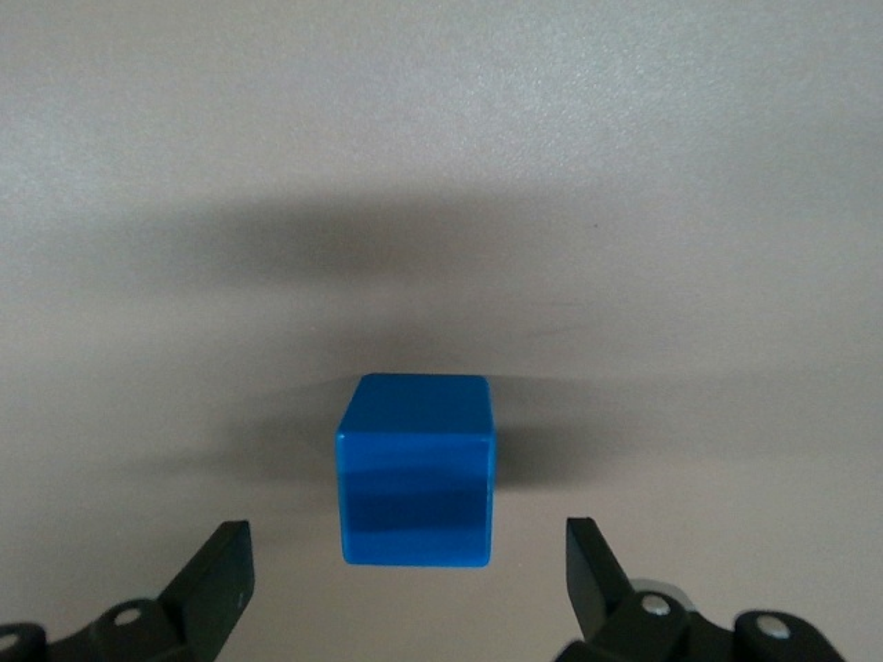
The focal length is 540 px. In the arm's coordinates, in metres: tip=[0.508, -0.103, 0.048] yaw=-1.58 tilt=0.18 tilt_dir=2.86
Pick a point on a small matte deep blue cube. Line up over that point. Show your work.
Small matte deep blue cube: at (415, 433)
Spot straight below the gripper: (412, 508)
Error right in the picture ~ 0.001 m
Error up in the picture ~ 0.026 m
Picture right, in the arm's axes = (cos(yaw), sin(yaw)) = (cos(-1.58), sin(-1.58)) = (-0.009, -1.000)
Picture up, in the arm's axes = (-sin(yaw), cos(yaw)) = (1.000, -0.009)
Move = error right * picture right + error up * picture up = 0.001 * (-0.009, -1.000) + 0.026 * (1.000, -0.009) = (0.026, -0.001) m
New position = tip + move = (0.508, -0.103) + (0.026, -0.001) = (0.534, -0.104) m
Length of the move = sqrt(0.026**2 + (-0.001)**2) = 0.026 m
Lined up to begin with (within 0.02 m)? 0.026 >= 0.02, so no
